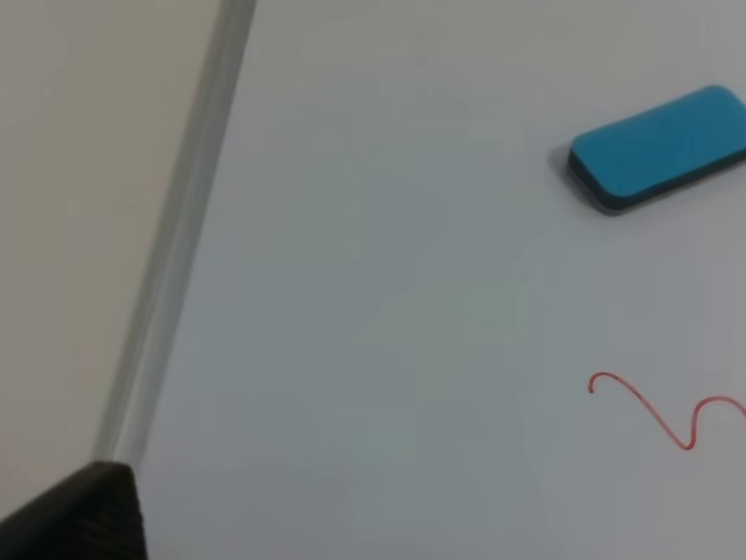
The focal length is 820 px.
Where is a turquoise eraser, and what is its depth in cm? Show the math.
Pixel: (667, 148)
Edges: (651, 108), (683, 187)
Span in pixels = sqrt((683 - 651)^2 + (187 - 108)^2) = 85 px
Physical span: about 5.1 cm
Distance from the camera = focal length * physical span / span in pixels = 820 * 5.1 / 85 = 49.2 cm
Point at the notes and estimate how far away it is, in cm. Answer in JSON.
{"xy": [695, 416], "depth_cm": 38.7}
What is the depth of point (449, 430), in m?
0.372
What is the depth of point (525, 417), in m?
0.379
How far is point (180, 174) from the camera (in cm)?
45.9
